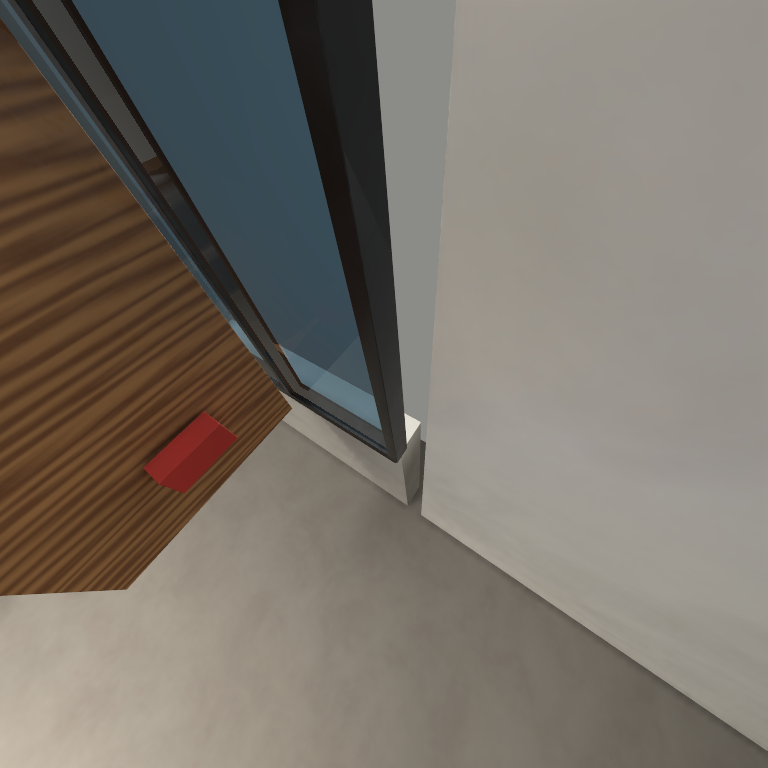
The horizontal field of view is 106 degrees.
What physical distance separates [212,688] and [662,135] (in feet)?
8.063

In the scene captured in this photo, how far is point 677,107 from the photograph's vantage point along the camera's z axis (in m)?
0.178

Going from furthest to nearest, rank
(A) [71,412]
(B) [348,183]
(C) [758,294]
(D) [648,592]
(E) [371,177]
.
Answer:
(D) [648,592] → (A) [71,412] → (E) [371,177] → (B) [348,183] → (C) [758,294]

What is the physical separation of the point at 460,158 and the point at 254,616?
2246mm

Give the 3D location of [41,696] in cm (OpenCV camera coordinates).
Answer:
(-185.4, 169.2, 156.6)

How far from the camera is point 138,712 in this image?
149.5cm

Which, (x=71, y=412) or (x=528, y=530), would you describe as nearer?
(x=71, y=412)

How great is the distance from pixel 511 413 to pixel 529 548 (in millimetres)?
823

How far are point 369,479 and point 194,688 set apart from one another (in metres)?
1.391

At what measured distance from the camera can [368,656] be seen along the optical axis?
1529 mm

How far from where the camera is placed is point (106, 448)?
0.696 meters

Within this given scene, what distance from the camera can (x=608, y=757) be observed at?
1272 millimetres

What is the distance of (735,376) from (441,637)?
1864 millimetres

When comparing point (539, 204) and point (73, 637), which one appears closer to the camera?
point (539, 204)

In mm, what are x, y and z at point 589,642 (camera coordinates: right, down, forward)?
(1050, 1321, 1478)

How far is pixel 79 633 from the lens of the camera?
1.705 meters

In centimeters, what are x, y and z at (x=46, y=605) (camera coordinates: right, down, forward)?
(-210.1, 137.9, 180.1)

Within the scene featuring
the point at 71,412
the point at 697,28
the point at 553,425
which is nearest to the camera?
the point at 697,28

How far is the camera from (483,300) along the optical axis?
0.365 meters

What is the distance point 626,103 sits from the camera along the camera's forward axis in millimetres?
188

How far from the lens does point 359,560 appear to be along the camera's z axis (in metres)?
1.773

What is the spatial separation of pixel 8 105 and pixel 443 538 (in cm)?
213.3

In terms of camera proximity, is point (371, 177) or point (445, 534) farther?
point (445, 534)
